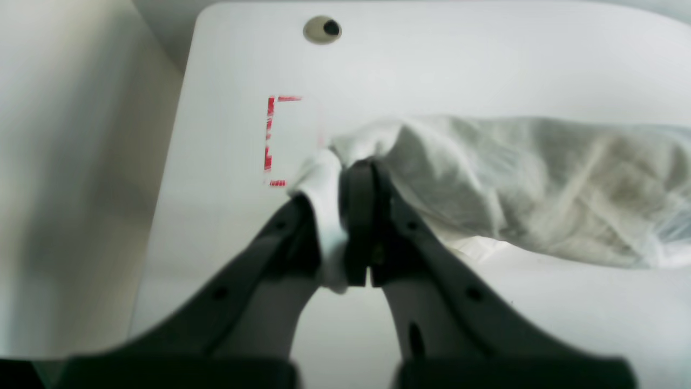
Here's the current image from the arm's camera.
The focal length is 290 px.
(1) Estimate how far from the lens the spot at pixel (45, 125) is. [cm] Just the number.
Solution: 44.5
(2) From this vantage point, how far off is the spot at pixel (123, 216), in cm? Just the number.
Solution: 58.8
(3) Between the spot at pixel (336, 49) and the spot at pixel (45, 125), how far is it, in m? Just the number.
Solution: 0.472
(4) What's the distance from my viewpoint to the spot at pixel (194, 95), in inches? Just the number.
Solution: 18.2
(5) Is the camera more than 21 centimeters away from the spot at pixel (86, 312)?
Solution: Yes
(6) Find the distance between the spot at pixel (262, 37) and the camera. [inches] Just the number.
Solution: 20.2
